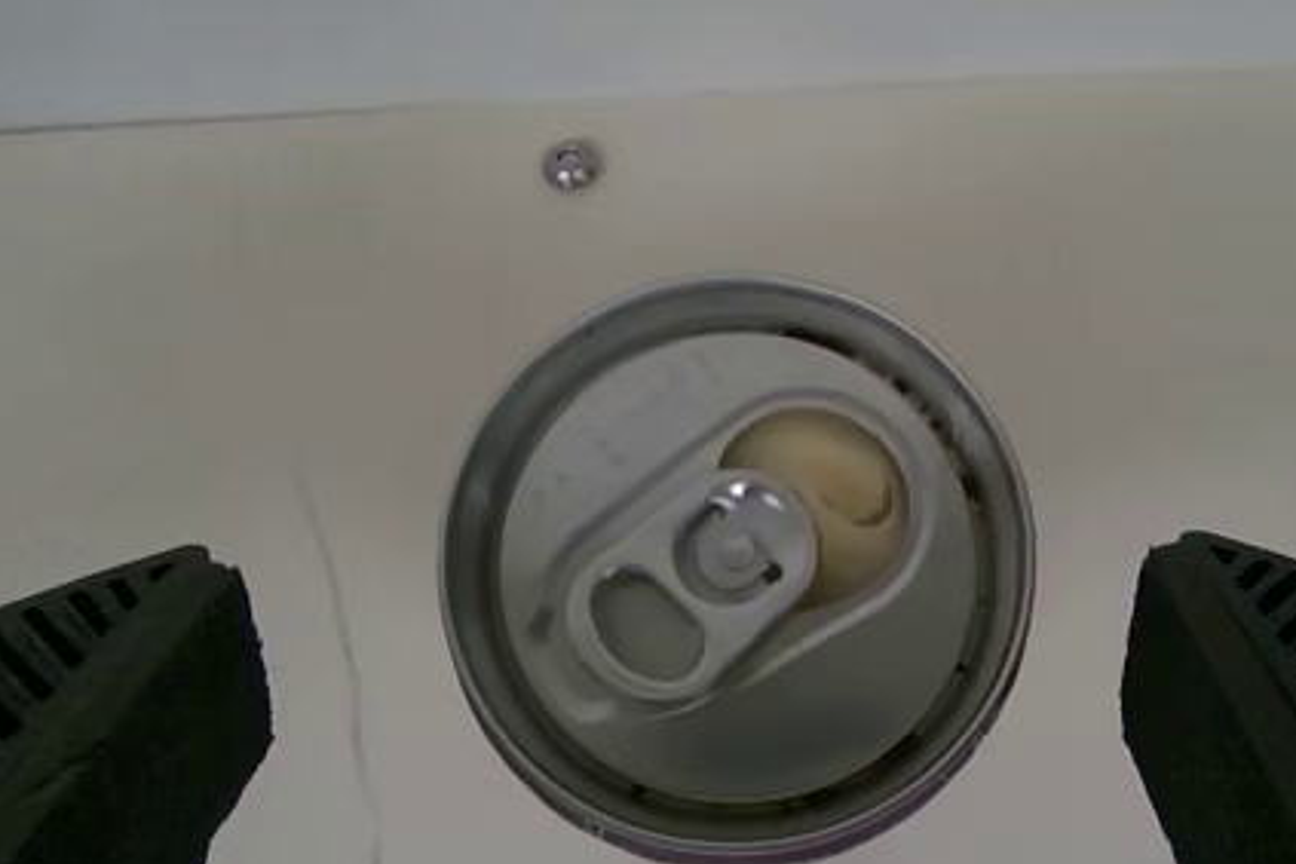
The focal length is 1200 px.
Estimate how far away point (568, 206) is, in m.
0.283
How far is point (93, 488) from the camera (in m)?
0.264
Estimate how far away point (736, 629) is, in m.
0.108
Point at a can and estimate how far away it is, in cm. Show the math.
Location: (739, 537)
Opposite edges: (442, 571), (1034, 571)
Apparent size = 1034 − 442 = 592 px
True size ≈ 5.4 cm
Depth = focal length × true size ÷ apparent size = 1200 × 5.4 ÷ 592 = 10.9 cm
